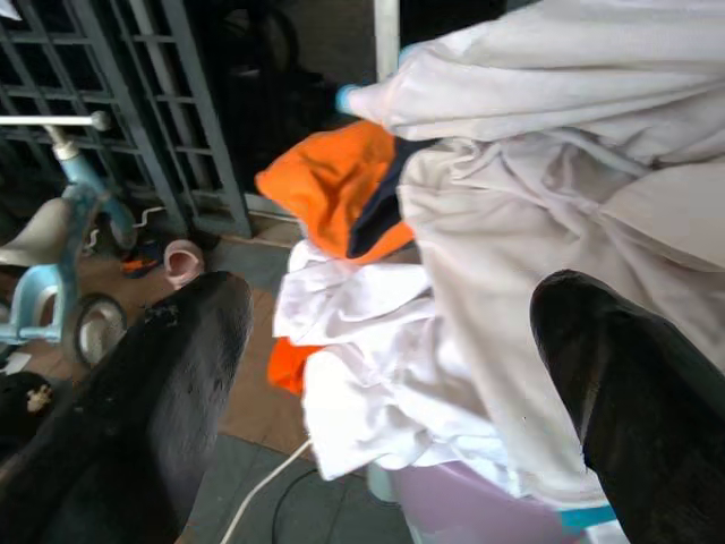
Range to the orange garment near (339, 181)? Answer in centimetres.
40.6 cm.
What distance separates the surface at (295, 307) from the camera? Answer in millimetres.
347 mm.
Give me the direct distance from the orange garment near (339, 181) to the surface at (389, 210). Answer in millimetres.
93 mm.
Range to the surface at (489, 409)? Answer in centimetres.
22.2 cm.
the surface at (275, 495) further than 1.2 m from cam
No.
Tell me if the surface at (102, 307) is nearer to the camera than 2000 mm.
Yes.
